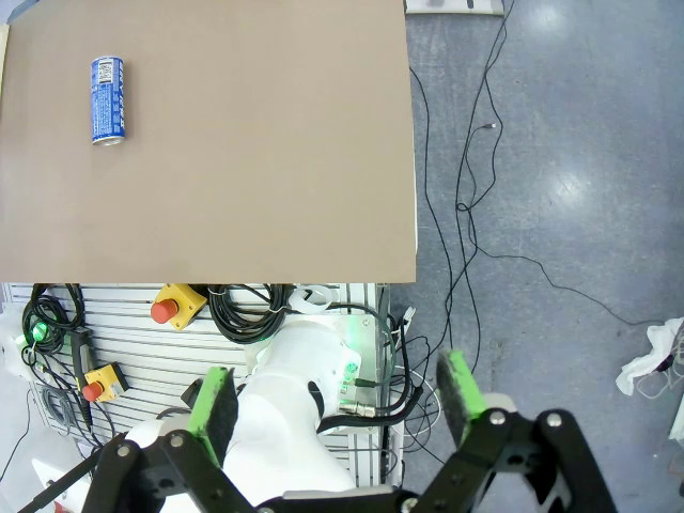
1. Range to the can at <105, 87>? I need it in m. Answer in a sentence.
From the lens, the can at <105, 87> is about 0.442 m away.
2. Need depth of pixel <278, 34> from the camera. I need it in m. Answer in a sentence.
As far as I can tell, pixel <278, 34> is 0.438 m from the camera.
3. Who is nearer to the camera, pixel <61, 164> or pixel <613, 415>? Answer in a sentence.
When pixel <61, 164> and pixel <613, 415> are compared by distance to the camera, the closer is pixel <61, 164>.
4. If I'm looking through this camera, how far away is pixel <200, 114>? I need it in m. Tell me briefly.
Measured from the camera, pixel <200, 114> is 0.476 m away.
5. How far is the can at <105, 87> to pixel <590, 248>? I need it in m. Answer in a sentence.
The vector from the can at <105, 87> to pixel <590, 248> has a length of 1.515 m.
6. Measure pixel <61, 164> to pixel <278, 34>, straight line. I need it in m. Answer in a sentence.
The direct distance between pixel <61, 164> and pixel <278, 34> works out to 0.432 m.
